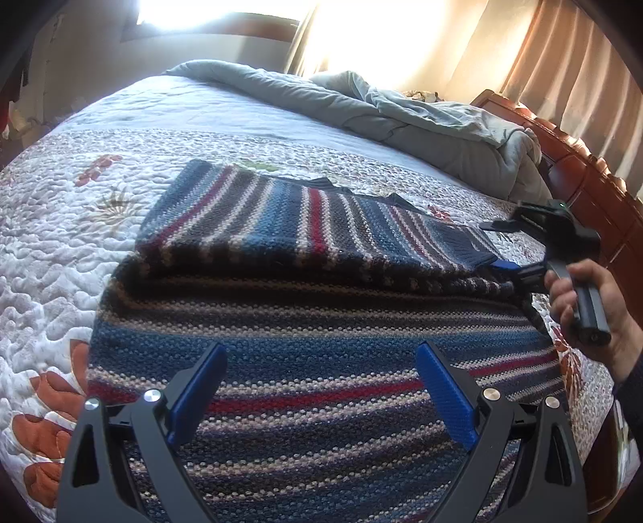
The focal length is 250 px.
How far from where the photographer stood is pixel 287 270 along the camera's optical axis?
0.173 metres

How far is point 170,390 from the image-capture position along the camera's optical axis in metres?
0.069

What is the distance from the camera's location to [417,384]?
0.485 feet

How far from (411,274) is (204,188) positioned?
8.11 inches

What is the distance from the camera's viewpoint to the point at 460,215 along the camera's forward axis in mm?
448

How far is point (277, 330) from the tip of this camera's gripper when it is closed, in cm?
3.3

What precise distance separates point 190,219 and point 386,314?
167 mm

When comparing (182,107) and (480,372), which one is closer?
(480,372)

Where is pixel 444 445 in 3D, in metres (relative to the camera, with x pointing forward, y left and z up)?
(0.119, -0.082, -0.114)

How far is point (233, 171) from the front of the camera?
0.249m

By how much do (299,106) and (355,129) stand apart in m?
0.206

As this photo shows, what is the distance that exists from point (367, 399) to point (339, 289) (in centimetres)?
8.6

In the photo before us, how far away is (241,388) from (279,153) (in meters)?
0.393

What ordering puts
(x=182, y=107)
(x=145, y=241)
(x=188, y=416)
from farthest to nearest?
(x=182, y=107), (x=145, y=241), (x=188, y=416)

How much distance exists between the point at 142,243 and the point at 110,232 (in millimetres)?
77

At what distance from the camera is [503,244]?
43.2 cm

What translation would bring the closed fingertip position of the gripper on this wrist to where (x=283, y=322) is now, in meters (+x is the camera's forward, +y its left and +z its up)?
(0.024, 0.024, 0.004)

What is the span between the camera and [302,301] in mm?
170

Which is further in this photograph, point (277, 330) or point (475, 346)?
point (475, 346)

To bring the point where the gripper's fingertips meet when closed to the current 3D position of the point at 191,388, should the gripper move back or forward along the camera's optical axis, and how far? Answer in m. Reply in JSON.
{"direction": "back", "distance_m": 0.057}

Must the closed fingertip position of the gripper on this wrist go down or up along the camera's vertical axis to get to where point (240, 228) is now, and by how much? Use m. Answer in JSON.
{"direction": "up", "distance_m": 0.068}

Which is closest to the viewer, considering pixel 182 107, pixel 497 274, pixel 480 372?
pixel 480 372

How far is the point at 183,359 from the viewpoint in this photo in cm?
11.6

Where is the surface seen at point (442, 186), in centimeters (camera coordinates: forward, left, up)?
(53.2, -30.1, 21.4)

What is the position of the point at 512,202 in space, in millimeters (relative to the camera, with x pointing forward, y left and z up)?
(650, -676, 250)

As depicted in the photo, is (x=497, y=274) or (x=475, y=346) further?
(x=497, y=274)

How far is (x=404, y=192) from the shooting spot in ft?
1.419
